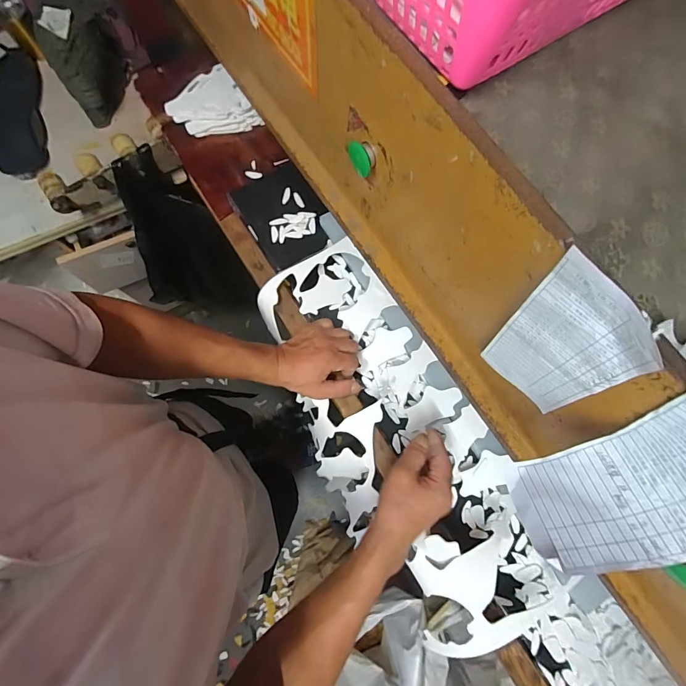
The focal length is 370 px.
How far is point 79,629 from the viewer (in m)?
0.192

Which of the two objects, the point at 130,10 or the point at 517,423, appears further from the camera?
the point at 130,10

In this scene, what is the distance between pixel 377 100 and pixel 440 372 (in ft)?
1.216

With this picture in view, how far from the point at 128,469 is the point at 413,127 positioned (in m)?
0.379

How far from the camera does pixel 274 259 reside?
2.091ft

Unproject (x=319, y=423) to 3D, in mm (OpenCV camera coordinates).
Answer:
(-38, 131, 599)

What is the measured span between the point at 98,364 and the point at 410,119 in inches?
15.14

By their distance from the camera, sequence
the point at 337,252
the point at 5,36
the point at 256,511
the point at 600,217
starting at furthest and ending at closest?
1. the point at 5,36
2. the point at 337,252
3. the point at 256,511
4. the point at 600,217

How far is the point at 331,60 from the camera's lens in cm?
41.9

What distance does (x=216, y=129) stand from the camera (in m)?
0.681

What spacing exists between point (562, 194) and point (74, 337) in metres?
0.433

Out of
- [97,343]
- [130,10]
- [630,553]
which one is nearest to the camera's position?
[630,553]

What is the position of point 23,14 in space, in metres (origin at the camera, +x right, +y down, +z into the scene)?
(-0.710, -0.730, 0.822)

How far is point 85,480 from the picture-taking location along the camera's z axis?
0.793 feet

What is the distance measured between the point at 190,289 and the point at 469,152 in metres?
0.845

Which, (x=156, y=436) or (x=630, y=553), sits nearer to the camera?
(x=630, y=553)

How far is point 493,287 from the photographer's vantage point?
0.377 m

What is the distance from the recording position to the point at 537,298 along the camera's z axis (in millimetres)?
303

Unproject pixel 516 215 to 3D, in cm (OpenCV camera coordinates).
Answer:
(13.4, -9.8, 28.6)

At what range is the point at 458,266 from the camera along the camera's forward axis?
403mm

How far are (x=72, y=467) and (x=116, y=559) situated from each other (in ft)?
0.211

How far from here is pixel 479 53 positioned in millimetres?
276

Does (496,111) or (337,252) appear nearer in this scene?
(496,111)
